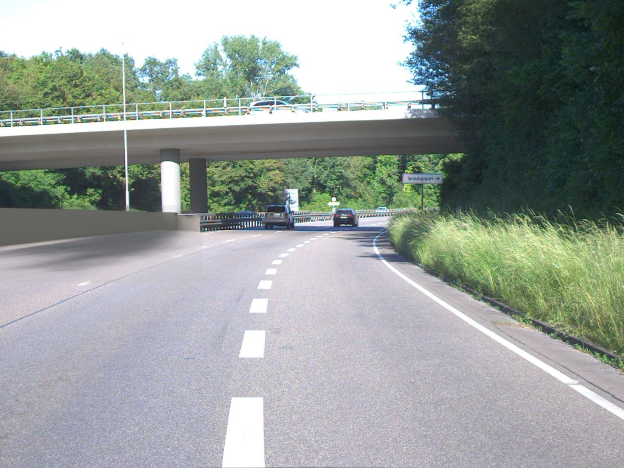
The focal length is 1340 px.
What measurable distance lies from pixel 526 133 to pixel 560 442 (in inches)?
1693

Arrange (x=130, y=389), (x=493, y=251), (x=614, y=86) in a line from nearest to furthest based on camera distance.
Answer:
1. (x=130, y=389)
2. (x=493, y=251)
3. (x=614, y=86)

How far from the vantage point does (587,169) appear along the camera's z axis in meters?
32.5

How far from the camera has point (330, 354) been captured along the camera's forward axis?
13.9 m

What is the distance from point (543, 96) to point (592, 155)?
320 inches

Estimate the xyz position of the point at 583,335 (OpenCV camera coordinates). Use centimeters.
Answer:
(316, 117, 1560)

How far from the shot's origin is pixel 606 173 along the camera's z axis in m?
30.5

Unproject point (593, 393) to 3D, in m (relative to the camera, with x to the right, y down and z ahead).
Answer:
(2.36, 1.33, 11.20)

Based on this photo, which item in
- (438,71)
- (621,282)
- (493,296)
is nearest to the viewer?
(621,282)

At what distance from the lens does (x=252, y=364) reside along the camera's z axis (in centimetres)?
1306

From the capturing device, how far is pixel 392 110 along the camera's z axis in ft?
246

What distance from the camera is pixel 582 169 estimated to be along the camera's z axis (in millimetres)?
33002

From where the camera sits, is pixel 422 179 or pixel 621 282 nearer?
pixel 621 282

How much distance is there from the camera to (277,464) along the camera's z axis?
8.00 meters

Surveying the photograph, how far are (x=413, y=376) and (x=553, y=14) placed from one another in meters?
23.0

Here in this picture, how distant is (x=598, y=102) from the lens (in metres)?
33.0

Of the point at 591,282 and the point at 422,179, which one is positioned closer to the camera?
the point at 591,282

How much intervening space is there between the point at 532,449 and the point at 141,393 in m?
3.58

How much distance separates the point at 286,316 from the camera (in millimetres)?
18687

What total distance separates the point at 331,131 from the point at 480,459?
70185mm

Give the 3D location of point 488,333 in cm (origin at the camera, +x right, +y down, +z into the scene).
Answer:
(218, 122, 1654)

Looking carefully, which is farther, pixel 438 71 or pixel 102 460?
pixel 438 71

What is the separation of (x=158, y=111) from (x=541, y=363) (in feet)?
222
